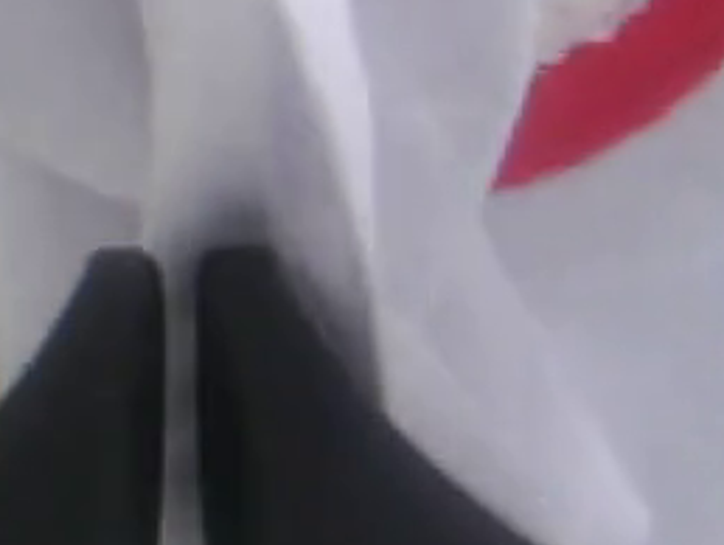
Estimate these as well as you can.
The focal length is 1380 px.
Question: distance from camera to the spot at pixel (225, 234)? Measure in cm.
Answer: 14.2 cm.

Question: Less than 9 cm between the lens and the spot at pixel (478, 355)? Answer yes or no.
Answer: No.

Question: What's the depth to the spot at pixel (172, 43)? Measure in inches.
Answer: 5.5 in.

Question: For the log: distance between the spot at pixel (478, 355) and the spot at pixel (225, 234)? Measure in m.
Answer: 0.032 m.

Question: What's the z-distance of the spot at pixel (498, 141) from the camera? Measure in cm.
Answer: 15.0 cm.

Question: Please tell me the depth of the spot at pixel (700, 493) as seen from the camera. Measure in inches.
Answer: 6.4 in.

